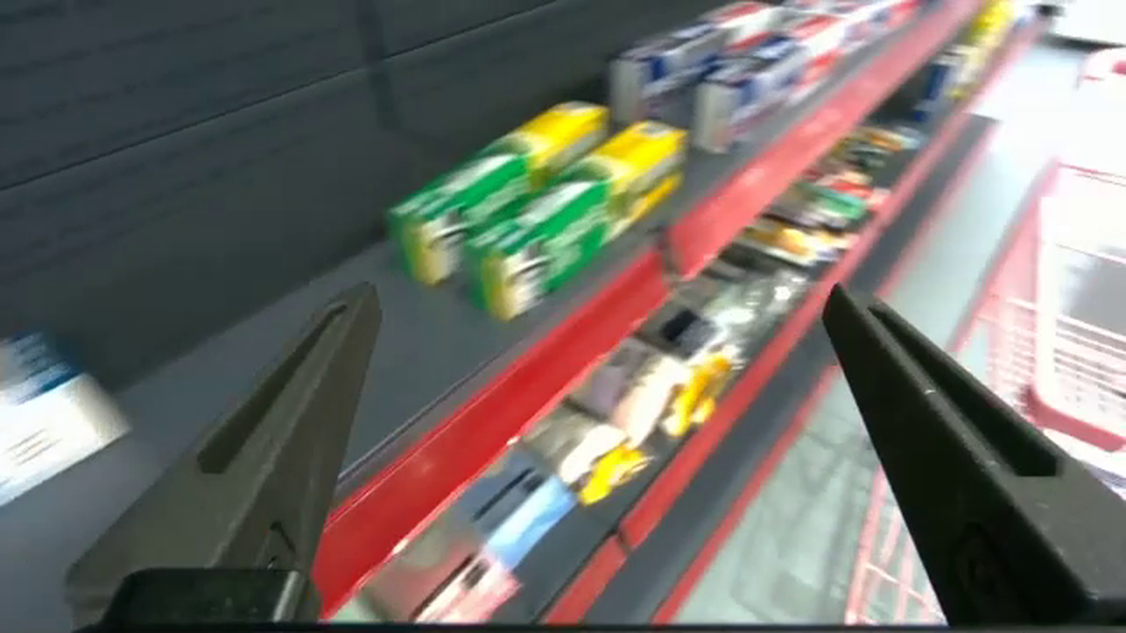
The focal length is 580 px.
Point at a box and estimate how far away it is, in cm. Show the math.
Pixel: (636, 164)
Endpoints: (611, 139), (662, 199)
Size in pixels = √((662 - 611)² + (199 - 139)²) = 79 px
Actual size ≈ 5.6 cm
Depth = focal length · actual size / size in pixels = 580 · 5.6 / 79 = 41.1 cm
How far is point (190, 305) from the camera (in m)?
0.385
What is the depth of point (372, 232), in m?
0.436
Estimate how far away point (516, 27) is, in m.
0.635
